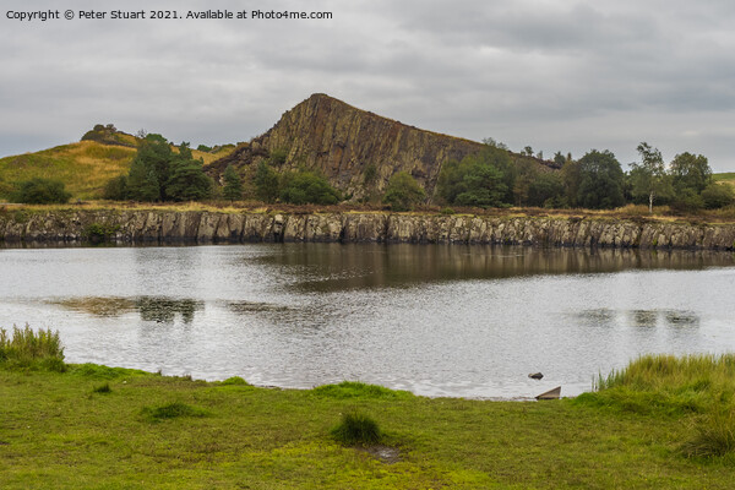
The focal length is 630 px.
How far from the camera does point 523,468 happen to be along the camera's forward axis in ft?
41.1

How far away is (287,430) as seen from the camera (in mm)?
15352

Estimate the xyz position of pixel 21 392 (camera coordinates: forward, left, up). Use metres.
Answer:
(18.16, 9.95, -4.24)

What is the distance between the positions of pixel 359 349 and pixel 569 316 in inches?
662

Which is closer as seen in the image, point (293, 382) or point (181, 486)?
point (181, 486)

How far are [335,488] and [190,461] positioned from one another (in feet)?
10.9

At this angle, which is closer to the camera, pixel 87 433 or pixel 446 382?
pixel 87 433

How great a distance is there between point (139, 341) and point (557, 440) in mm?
23566

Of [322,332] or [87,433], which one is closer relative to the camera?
[87,433]

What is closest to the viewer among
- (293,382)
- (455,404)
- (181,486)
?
(181,486)

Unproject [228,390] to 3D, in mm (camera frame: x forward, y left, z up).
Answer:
(19953, 4392, -4585)

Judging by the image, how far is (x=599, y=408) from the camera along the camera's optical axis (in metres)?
17.6

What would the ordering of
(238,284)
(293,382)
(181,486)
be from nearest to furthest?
(181,486)
(293,382)
(238,284)

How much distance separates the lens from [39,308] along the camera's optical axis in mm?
41719

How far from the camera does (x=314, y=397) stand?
1927cm

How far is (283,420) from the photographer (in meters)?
16.4

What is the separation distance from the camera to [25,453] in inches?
502

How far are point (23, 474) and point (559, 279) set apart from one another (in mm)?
56086

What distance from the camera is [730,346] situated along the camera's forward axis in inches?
1247

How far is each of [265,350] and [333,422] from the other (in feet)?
48.0

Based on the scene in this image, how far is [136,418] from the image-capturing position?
1597 centimetres

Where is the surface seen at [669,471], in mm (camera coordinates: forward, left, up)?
(12289, -5874, -4397)

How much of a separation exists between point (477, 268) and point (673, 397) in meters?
55.1
